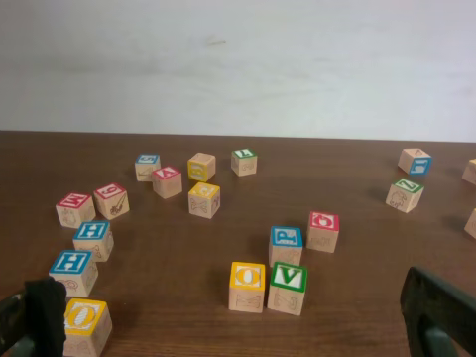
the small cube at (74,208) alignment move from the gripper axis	7 in left, then 5 in down.
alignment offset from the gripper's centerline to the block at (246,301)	1 in right, then 6 in down.
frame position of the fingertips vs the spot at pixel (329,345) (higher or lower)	Higher.
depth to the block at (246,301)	11 in.
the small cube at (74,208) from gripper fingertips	12 in.
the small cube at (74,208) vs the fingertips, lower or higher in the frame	Higher.
